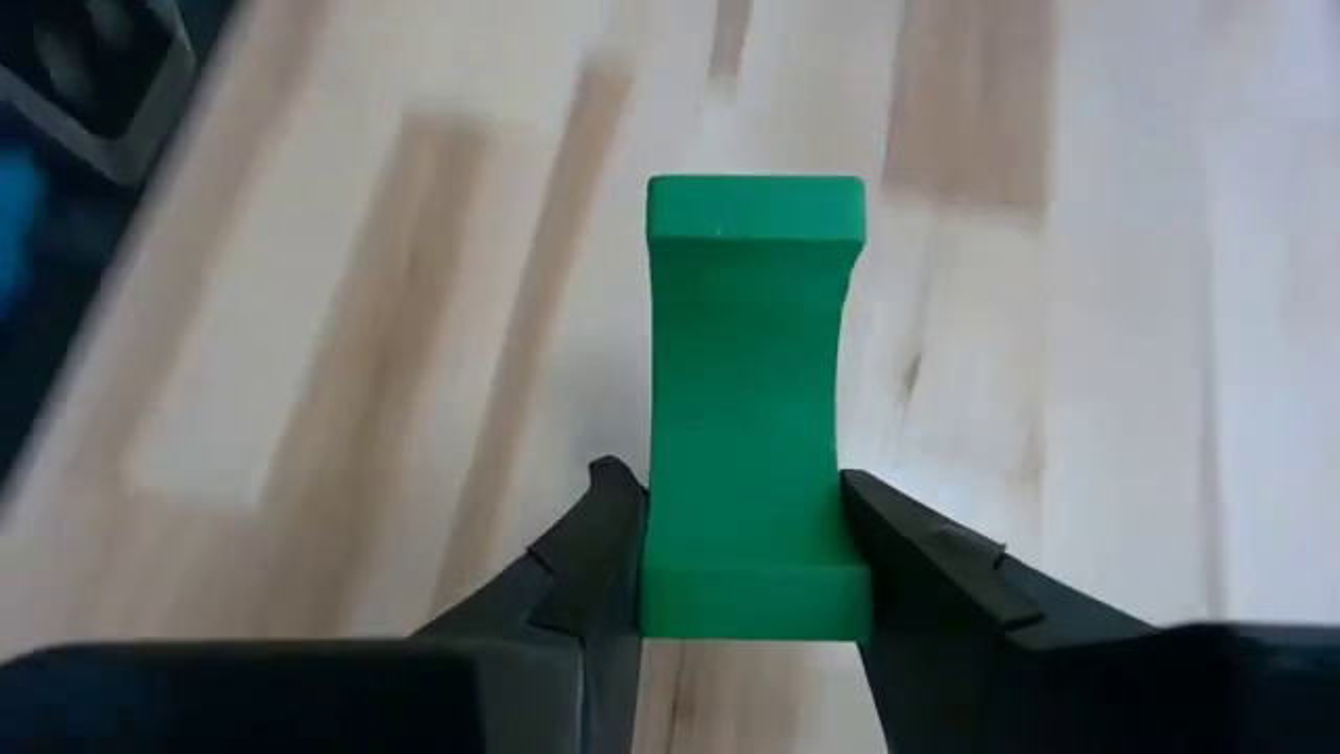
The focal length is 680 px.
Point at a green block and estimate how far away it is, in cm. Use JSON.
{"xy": [756, 574], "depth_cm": 8.5}
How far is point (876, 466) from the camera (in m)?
0.160
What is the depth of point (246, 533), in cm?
15.0
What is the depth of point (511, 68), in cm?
18.9
